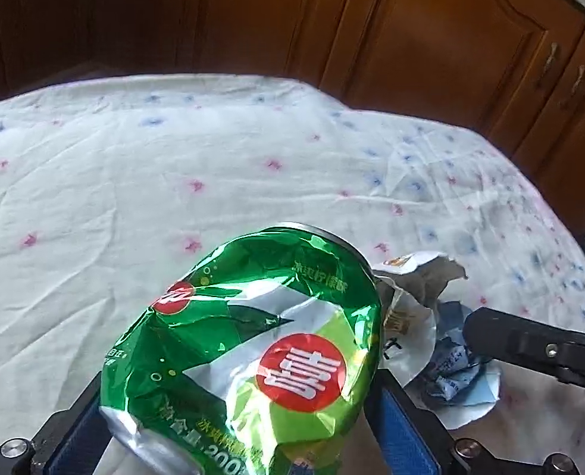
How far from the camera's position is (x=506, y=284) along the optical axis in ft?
0.68

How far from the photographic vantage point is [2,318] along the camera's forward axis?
0.352 ft

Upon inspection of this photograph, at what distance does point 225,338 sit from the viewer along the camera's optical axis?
9.6 centimetres

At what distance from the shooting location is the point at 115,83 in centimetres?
34.7

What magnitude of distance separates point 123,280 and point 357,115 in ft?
0.77

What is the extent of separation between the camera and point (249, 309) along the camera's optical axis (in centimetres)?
10.2

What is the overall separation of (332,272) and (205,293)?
38 millimetres

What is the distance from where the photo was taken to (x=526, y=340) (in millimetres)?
117

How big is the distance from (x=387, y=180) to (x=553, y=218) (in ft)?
0.66

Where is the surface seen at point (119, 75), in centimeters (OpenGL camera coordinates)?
(-58.8, 59.7, -111.3)

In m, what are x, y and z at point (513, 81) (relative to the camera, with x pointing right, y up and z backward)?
(0.449, 0.318, -0.587)

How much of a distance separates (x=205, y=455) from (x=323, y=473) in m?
0.03

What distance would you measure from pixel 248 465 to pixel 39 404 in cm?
8.0

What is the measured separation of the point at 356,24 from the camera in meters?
0.69

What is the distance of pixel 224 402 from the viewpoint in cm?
8.3

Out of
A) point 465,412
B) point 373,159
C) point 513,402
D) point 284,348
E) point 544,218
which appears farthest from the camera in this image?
point 544,218

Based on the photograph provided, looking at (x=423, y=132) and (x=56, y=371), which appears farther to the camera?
(x=423, y=132)

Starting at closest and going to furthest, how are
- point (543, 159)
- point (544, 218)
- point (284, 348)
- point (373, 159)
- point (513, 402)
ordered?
point (284, 348) < point (513, 402) < point (373, 159) < point (544, 218) < point (543, 159)

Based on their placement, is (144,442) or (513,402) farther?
(513,402)

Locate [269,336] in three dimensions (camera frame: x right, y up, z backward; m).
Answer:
(-0.006, -0.027, -0.096)

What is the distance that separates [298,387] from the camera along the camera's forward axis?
0.284 ft

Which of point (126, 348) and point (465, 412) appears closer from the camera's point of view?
point (126, 348)

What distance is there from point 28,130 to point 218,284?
7.17 inches
